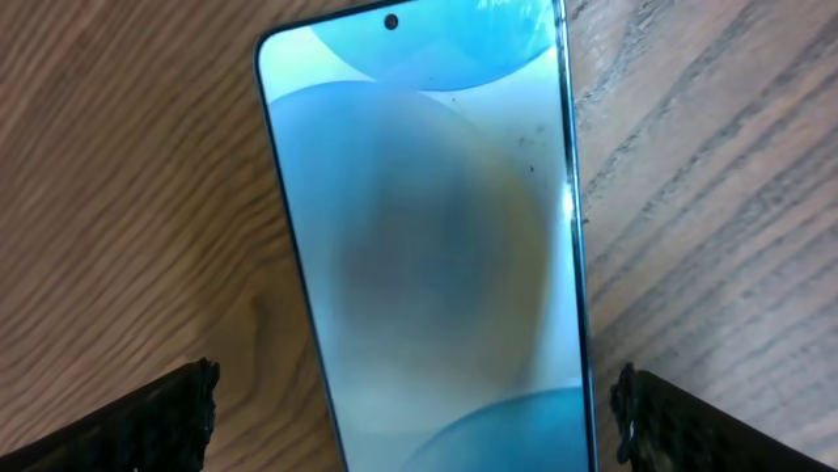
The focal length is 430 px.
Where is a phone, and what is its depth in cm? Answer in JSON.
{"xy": [414, 89], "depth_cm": 10.0}
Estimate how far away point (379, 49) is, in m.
0.10
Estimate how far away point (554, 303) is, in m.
0.11
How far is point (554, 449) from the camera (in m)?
0.12
